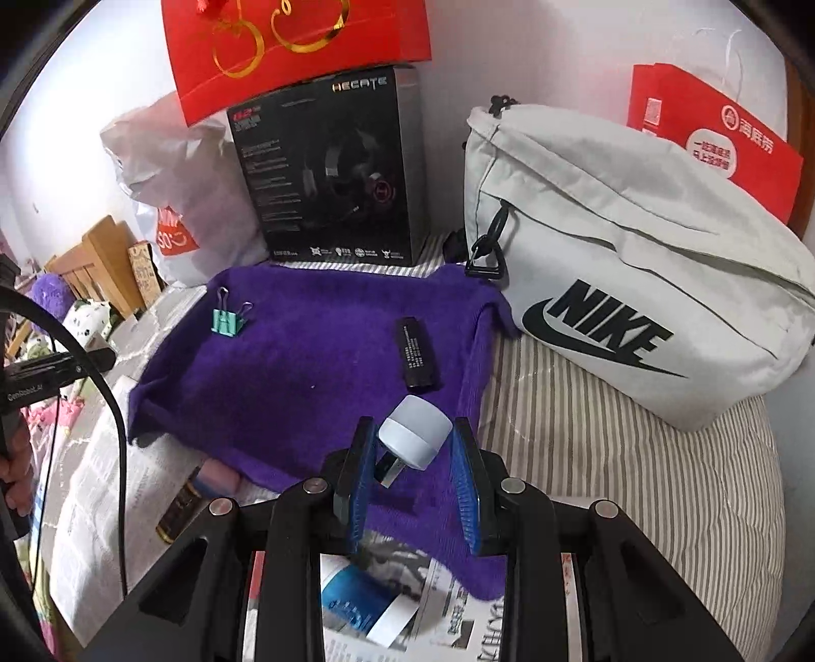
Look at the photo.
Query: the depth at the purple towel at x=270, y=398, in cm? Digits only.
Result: 25.3
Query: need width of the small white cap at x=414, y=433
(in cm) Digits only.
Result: 2.1
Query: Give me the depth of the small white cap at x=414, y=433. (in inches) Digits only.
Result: 4.2
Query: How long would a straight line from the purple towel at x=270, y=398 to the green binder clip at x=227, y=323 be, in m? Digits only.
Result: 0.121
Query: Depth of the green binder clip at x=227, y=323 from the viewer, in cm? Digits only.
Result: 30.6
